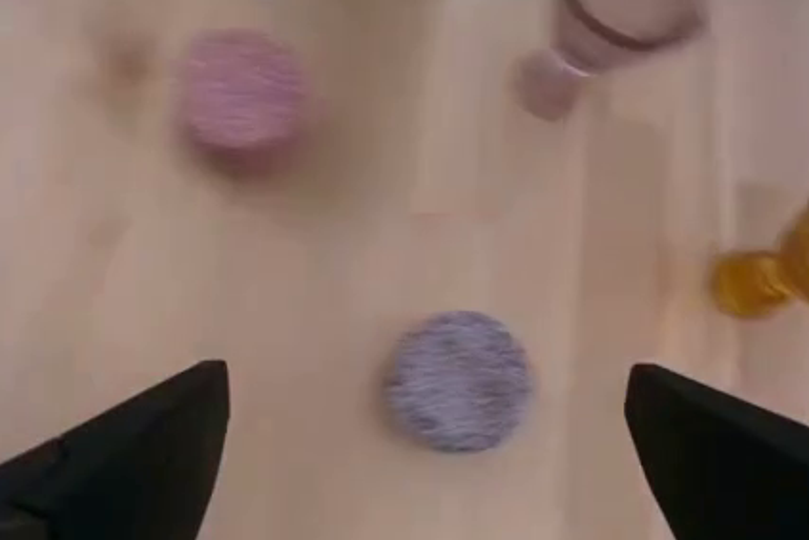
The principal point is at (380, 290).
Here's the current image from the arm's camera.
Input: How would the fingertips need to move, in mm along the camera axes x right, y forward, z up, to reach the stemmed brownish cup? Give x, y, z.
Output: [96, 160, 143]
